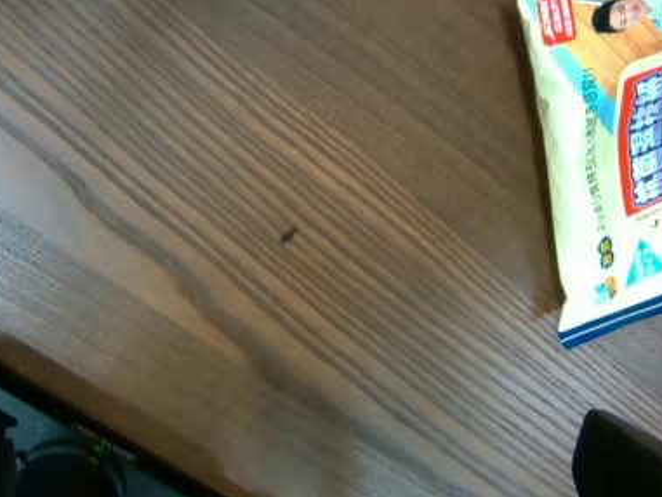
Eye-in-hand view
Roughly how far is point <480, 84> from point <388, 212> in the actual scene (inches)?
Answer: 3.7 in
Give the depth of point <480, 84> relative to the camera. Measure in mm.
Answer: 340 mm
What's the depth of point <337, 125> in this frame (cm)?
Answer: 33.3 cm
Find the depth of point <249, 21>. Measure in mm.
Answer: 313 mm
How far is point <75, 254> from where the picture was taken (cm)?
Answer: 32.7 cm
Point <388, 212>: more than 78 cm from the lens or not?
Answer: Nope
